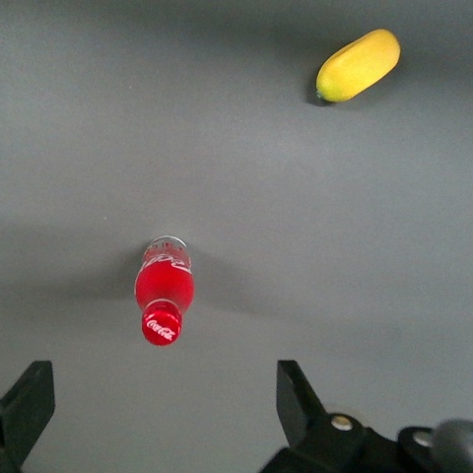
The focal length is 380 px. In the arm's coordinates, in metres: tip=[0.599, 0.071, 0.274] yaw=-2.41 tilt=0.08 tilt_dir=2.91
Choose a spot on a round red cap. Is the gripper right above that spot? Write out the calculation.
Round red cap: at (162, 324)
Where the gripper would land: (165, 259)
Error right in the image ~ -0.002 m
Error up in the image ~ -0.023 m
Image right, in the arm's axes = (cos(yaw), sin(yaw)) = (cos(-2.41), sin(-2.41)) = (-0.744, -0.668)
Image up, in the arm's axes = (-sin(yaw), cos(yaw)) = (0.668, -0.744)
Move = error right * image right + error up * image up = -0.002 * (-0.744, -0.668) + (-0.023) * (0.668, -0.744) = (-0.014, 0.018) m
Target = tip + move = (0.599, 0.071) + (-0.014, 0.018) = (0.585, 0.089) m
Distance to move = sqrt((-0.014)**2 + 0.018**2) = 0.023 m
Lined up (within 0.02 m)? 0.023 >= 0.02, so no
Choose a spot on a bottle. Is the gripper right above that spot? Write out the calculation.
Bottle: at (164, 286)
Where the gripper would land: (165, 259)
Error right in the image ~ -0.001 m
Error up in the image ~ -0.011 m
Image right, in the arm's axes = (cos(yaw), sin(yaw)) = (cos(-2.41), sin(-2.41)) = (-0.744, -0.668)
Image up, in the arm's axes = (-sin(yaw), cos(yaw)) = (0.668, -0.744)
Move = error right * image right + error up * image up = -0.001 * (-0.744, -0.668) + (-0.011) * (0.668, -0.744) = (-0.007, 0.009) m
Target = tip + move = (0.599, 0.071) + (-0.007, 0.009) = (0.592, 0.080) m
Distance to move = sqrt((-0.007)**2 + 0.009**2) = 0.011 m
Lined up (within 0.02 m)? 0.011 < 0.02, so yes
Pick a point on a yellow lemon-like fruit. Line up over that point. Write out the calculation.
Yellow lemon-like fruit: at (371, 56)
Where the gripper would land: (165, 259)
Error right in the image ~ 0.201 m
Error up in the image ~ 0.178 m
Image right, in the arm's axes = (cos(yaw), sin(yaw)) = (cos(-2.41), sin(-2.41)) = (-0.744, -0.668)
Image up, in the arm's axes = (-sin(yaw), cos(yaw)) = (0.668, -0.744)
Move = error right * image right + error up * image up = 0.201 * (-0.744, -0.668) + 0.178 * (0.668, -0.744) = (-0.031, -0.267) m
Target = tip + move = (0.599, 0.071) + (-0.031, -0.267) = (0.568, -0.196) m
Distance to move = sqrt((-0.031)**2 + (-0.267)**2) = 0.269 m
Lined up before moving (within 0.02 m)? 0.269 >= 0.02, so no
